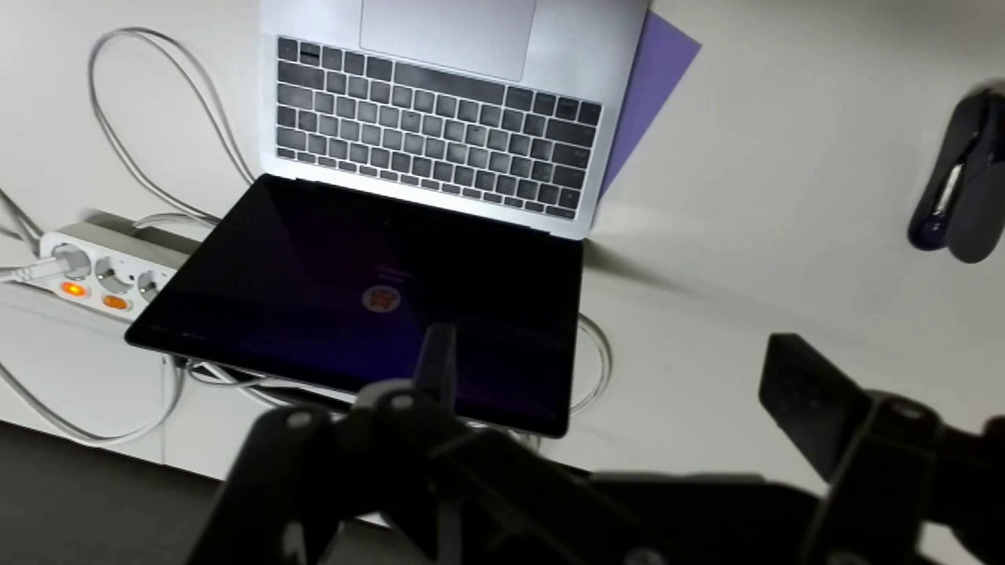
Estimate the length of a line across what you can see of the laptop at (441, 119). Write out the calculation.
Physical span ≈ 31.3 cm
Opposite edges: (261, 119), (617, 119)
Apparent span = 617 - 261 = 356 px
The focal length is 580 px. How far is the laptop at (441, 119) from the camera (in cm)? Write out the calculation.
Distance = focal length × physical span / apparent span = 580 × 31.3 / 356 = 51.0 cm
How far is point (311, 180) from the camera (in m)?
0.53
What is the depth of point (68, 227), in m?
0.55
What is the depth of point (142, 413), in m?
0.70
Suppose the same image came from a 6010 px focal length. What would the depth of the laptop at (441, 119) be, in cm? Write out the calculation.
Distance = focal length × physical span / apparent span = 6010 × 31.3 / 356 = 528.4 cm
